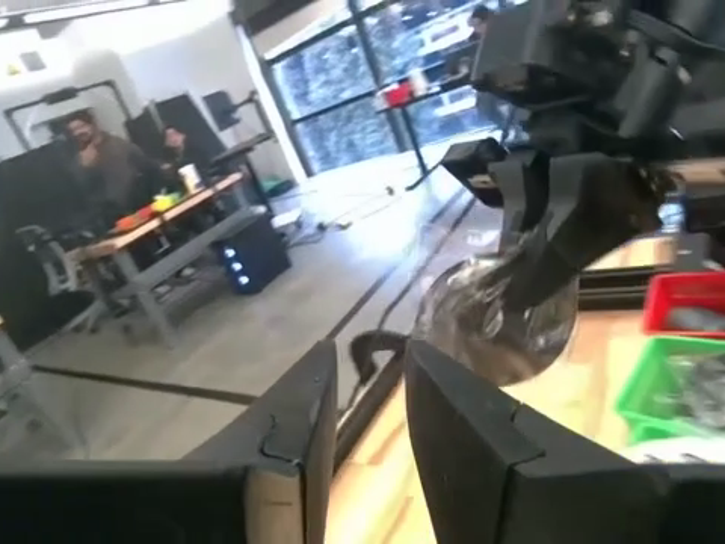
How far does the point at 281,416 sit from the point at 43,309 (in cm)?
455.8

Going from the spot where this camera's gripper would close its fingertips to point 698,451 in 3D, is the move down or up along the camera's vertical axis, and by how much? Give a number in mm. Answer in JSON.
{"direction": "down", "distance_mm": 88}

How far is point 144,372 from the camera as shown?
321.7 centimetres

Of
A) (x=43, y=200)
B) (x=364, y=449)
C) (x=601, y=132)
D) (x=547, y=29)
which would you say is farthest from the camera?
(x=43, y=200)

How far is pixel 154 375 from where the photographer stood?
310.9cm

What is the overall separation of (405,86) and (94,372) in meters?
3.517

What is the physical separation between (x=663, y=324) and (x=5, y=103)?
4.671m

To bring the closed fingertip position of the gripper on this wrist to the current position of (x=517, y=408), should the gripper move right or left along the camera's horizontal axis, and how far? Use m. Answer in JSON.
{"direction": "right", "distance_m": 0.020}

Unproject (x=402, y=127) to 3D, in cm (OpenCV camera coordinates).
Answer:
(39.1, -143.8, 492.8)

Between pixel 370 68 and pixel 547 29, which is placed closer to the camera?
pixel 547 29

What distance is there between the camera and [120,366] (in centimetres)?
345.2

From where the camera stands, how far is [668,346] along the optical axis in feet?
1.541

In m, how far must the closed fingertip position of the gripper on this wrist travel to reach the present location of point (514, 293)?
0.146

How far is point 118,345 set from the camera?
386.5cm

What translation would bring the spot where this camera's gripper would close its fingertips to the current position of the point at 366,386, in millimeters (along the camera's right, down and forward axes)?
(1, 130, 535)

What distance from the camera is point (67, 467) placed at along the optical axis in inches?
1.30

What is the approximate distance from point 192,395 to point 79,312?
199.0 cm

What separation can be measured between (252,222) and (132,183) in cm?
95.3

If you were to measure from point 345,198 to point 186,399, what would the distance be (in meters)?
2.898

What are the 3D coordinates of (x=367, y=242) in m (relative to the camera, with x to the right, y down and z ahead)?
(0.035, -0.233, 3.919)

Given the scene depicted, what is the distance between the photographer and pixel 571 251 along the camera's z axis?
23.9 centimetres

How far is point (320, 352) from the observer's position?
0.097 metres

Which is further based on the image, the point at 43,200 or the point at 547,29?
the point at 43,200

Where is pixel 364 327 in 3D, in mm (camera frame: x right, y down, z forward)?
(8, 303, 2695)

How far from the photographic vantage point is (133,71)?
4.260m

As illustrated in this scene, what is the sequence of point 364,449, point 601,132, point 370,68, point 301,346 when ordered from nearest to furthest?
1. point 601,132
2. point 364,449
3. point 301,346
4. point 370,68
